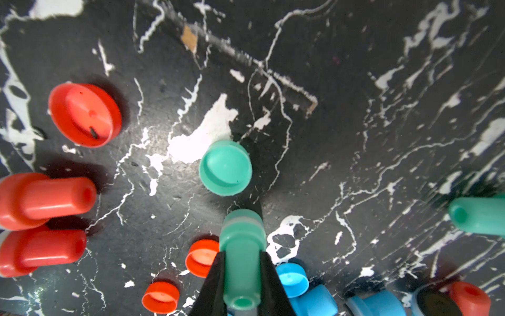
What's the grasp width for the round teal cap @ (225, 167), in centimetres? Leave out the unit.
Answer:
2.6
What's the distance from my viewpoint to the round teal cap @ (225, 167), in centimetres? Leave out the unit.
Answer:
9.2
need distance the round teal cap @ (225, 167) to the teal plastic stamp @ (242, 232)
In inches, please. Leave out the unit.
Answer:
1.3
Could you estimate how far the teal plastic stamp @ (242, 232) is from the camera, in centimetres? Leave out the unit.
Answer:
9.0
